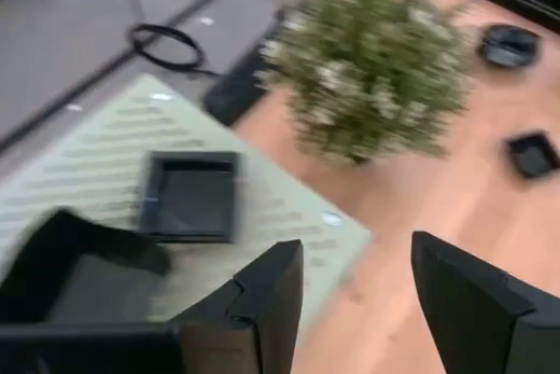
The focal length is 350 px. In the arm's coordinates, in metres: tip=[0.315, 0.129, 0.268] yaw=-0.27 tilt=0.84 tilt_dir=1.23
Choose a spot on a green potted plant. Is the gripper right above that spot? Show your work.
Green potted plant: pixel (367, 72)
Where the gripper would land: (325, 304)
Offset right in the image ≈ 0.032 m
Offset up in the image ≈ 0.163 m
Image right, in the arm's axes = (cos(yaw), sin(yaw)) = (cos(-0.27), sin(-0.27)) = (0.964, -0.267)
Image up, in the arm's axes = (-sin(yaw), cos(yaw)) = (0.267, 0.964)
Move = offset right * image right + offset up * image up = 0.032 * (0.964, -0.267) + 0.163 * (0.267, 0.964) = (0.074, 0.149) m
Goal = tip + move = (0.315, 0.129) + (0.074, 0.149) = (0.389, 0.278) m
Length of the move = sqrt(0.074^2 + 0.149^2) = 0.166 m
Lined up (within 0.02 m)? 0.166 >= 0.02, so no
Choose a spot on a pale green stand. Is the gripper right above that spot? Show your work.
Pale green stand: pixel (94, 148)
Where the gripper would land: (325, 304)
Offset right in the image ≈ -0.170 m
Offset up in the image ≈ 0.110 m
Image right, in the arm's axes = (cos(yaw), sin(yaw)) = (cos(-0.27), sin(-0.27)) = (0.964, -0.267)
Image up, in the arm's axes = (-sin(yaw), cos(yaw)) = (0.267, 0.964)
Move = offset right * image right + offset up * image up = -0.170 * (0.964, -0.267) + 0.110 * (0.267, 0.964) = (-0.135, 0.151) m
Goal = tip + move = (0.315, 0.129) + (-0.135, 0.151) = (0.180, 0.280) m
Length of the move = sqrt((-0.135)^2 + 0.151^2) = 0.203 m
Lined up (within 0.02 m)? 0.203 >= 0.02, so no
